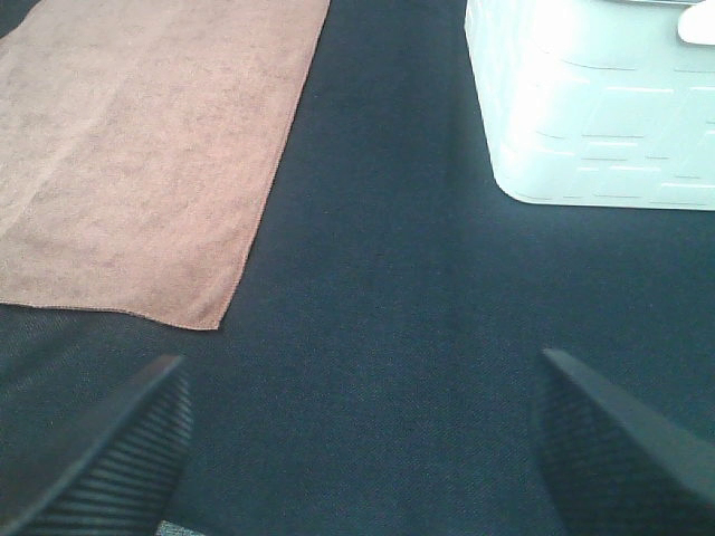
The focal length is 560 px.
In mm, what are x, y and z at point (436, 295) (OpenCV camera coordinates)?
(59, 35, 423)

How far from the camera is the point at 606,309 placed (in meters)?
0.42

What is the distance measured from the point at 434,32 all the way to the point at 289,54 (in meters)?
0.17

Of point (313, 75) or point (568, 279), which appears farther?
point (313, 75)

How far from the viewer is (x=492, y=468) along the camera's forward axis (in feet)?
1.13

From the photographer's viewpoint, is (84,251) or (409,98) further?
(409,98)

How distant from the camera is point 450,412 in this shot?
366mm

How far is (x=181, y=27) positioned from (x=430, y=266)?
1.356 feet

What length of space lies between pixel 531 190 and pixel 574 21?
0.15 metres

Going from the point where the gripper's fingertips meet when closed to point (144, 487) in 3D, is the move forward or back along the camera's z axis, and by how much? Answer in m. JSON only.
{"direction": "back", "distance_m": 0.025}

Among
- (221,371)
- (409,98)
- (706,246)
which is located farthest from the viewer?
(409,98)

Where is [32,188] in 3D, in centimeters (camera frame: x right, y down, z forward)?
(-27.0, -5.1, 47.0)

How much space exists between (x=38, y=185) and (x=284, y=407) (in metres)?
0.29

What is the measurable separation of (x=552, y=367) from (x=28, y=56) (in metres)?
0.65

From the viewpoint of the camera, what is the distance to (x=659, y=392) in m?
0.38

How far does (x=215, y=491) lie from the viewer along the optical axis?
0.33 metres

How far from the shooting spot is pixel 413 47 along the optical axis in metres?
0.63

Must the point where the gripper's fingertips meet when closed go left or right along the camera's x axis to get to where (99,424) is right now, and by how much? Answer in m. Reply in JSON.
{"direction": "left", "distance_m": 0.040}

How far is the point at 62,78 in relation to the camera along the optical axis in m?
0.56

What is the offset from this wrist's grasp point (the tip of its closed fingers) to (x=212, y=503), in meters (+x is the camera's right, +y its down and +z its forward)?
(-0.084, 0.116, 0.206)

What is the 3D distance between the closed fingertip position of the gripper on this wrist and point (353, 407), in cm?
25.6

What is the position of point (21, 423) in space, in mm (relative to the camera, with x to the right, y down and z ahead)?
(-207, 108, 348)

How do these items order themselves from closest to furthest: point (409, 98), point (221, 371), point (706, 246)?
point (221, 371)
point (706, 246)
point (409, 98)

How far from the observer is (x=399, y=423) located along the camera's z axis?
1.181 ft

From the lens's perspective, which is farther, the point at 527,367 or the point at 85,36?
the point at 85,36

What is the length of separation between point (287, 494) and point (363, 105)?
37.3cm

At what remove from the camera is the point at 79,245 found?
43.5cm
